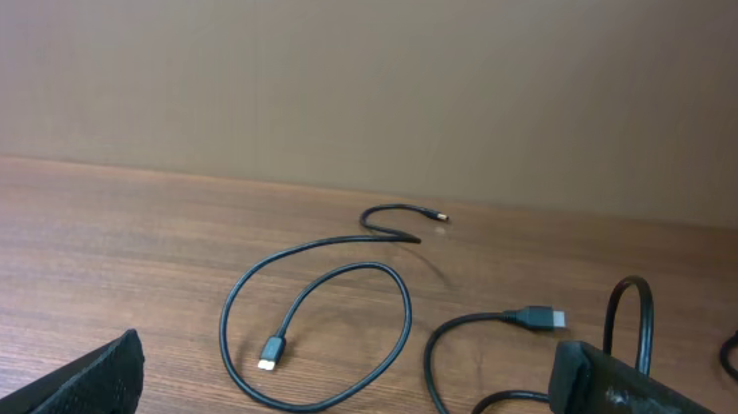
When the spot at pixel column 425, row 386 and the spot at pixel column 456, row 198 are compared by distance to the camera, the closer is the spot at pixel column 425, row 386.
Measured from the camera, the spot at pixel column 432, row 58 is 22.0in away.
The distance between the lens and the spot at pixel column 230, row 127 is 24.5in.
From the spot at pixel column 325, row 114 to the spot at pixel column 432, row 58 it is 6.3in.
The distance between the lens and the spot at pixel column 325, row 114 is 23.7in.
